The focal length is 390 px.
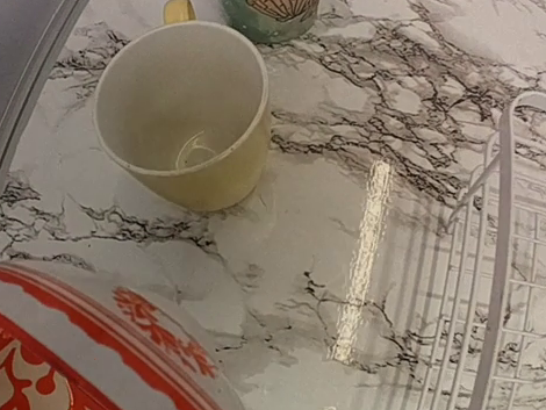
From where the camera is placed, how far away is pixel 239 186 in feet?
0.686

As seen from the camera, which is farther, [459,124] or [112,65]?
[459,124]

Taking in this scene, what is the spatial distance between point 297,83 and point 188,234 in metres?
0.133

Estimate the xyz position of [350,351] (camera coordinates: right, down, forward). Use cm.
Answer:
(4.8, 8.9, 22.7)

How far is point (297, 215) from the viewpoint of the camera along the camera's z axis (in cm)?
25.1

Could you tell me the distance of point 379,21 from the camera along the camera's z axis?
29.3 cm

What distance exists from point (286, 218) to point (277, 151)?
0.154 ft

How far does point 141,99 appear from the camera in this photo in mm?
194

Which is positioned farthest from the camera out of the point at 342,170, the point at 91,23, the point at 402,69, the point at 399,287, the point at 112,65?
the point at 91,23

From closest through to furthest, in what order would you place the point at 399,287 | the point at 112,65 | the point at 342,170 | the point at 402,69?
1. the point at 112,65
2. the point at 399,287
3. the point at 342,170
4. the point at 402,69

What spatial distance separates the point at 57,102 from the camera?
28.3 centimetres

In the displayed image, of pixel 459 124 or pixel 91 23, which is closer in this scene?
pixel 459 124

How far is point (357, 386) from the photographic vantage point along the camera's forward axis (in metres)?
0.221

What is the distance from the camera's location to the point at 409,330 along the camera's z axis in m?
0.229

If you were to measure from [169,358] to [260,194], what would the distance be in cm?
20.0

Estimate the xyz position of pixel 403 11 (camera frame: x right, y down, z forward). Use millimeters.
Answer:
(112, -166, 296)

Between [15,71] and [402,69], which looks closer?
[402,69]

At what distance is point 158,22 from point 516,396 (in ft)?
1.304

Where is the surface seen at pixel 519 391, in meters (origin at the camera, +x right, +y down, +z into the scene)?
(0.174, 0.124, 0.214)

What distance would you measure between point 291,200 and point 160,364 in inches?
7.96

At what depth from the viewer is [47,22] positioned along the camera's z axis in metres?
0.341

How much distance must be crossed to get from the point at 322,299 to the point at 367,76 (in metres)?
0.165

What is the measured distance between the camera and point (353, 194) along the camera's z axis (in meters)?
0.254
